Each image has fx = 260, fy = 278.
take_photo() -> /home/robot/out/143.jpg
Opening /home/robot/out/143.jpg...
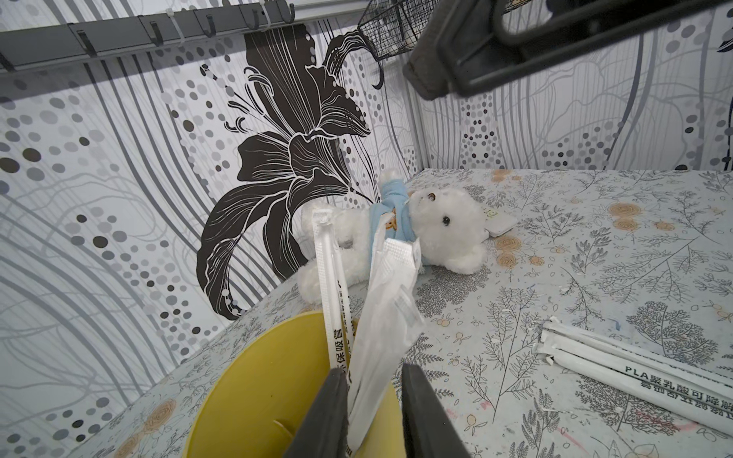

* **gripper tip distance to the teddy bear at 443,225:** 30.1 centimetres
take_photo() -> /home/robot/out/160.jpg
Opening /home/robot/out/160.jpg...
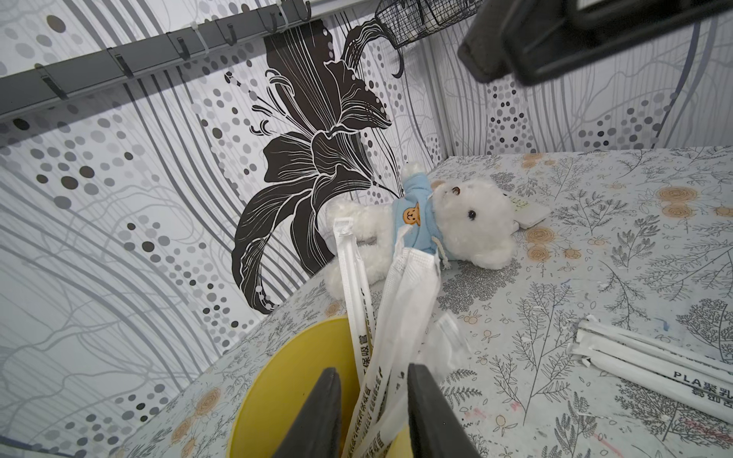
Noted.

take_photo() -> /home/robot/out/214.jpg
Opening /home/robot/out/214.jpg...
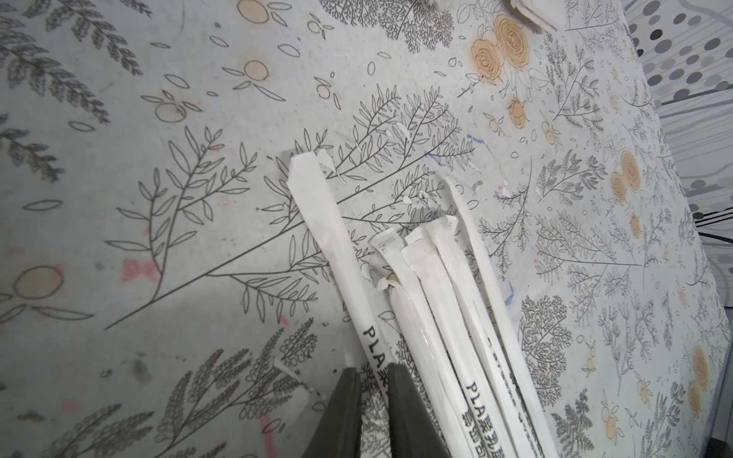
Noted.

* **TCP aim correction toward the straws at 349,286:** left 0.8 centimetres, then up 2.5 centimetres
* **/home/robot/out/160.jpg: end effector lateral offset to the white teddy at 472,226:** right 14.1 centimetres
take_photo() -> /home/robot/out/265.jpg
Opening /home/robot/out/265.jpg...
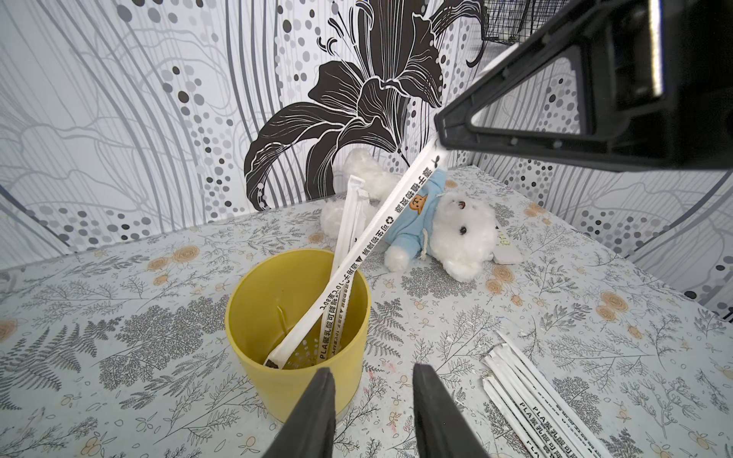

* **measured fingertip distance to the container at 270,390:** 13.7 centimetres
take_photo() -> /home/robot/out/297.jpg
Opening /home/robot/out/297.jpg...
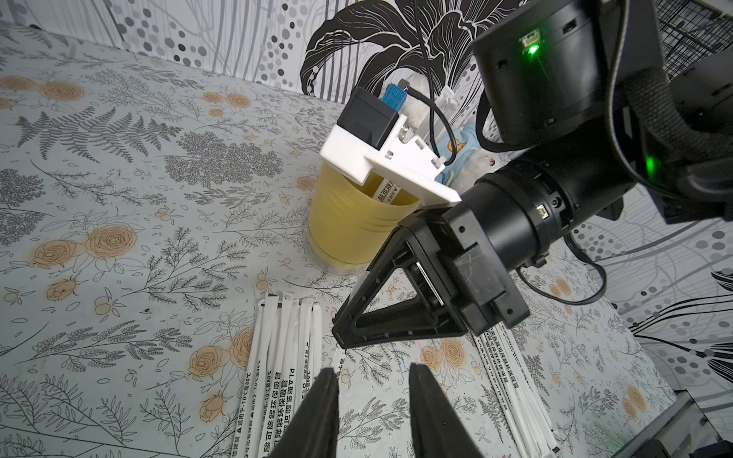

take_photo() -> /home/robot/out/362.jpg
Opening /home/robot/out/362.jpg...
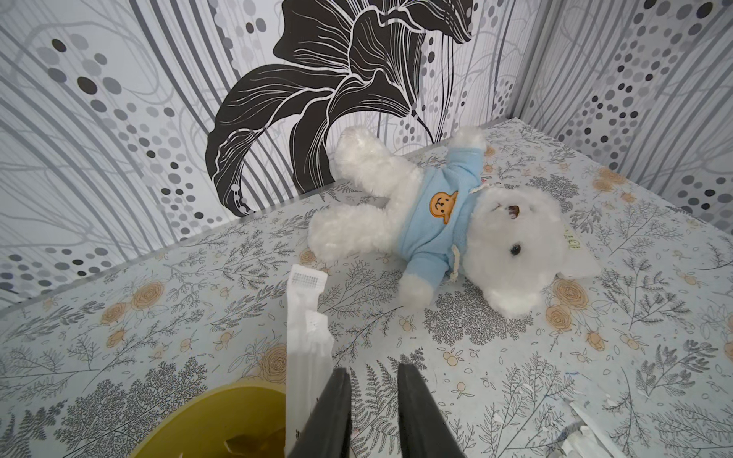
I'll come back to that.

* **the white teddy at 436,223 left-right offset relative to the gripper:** right 7.8 centimetres
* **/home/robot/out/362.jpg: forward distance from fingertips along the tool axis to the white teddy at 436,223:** 21.5 centimetres
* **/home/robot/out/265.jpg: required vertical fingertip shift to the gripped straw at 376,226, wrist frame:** up 2.5 centimetres
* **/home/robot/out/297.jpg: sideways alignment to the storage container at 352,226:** left 1.9 centimetres
